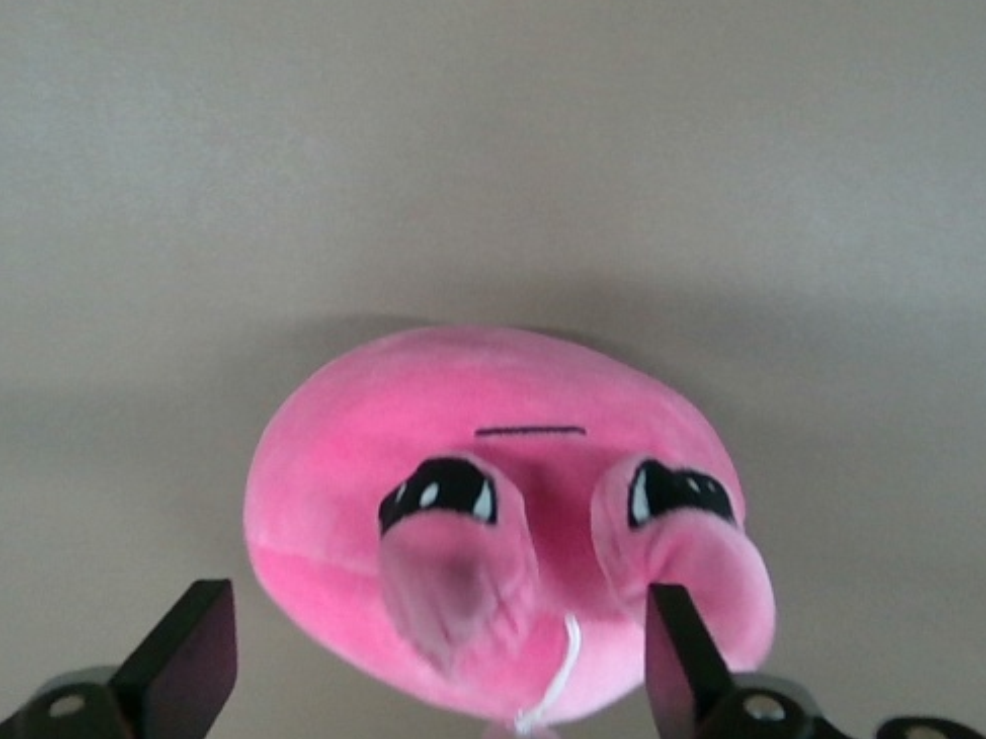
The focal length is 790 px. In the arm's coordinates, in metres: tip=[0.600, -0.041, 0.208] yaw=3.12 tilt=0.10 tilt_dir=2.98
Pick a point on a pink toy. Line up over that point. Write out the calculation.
Pink toy: at (470, 503)
Spot straight below the gripper: (434, 573)
Error right in the image: about 0.011 m
Error up in the image: about 0.013 m
Image right, in the arm's axes = (cos(yaw), sin(yaw)) = (cos(3.12), sin(3.12)) = (-1.000, 0.022)
Image up, in the arm's axes = (-sin(yaw), cos(yaw)) = (-0.022, -1.000)
Move = error right * image right + error up * image up = 0.011 * (-1.000, 0.022) + 0.013 * (-0.022, -1.000) = (-0.011, -0.013) m
Target = tip + move = (0.600, -0.041) + (-0.011, -0.013) = (0.589, -0.054) m
Length of the move = sqrt((-0.011)^2 + (-0.013)^2) = 0.017 m
Lined up before the move (within 0.02 m)? 0.017 < 0.02, so yes
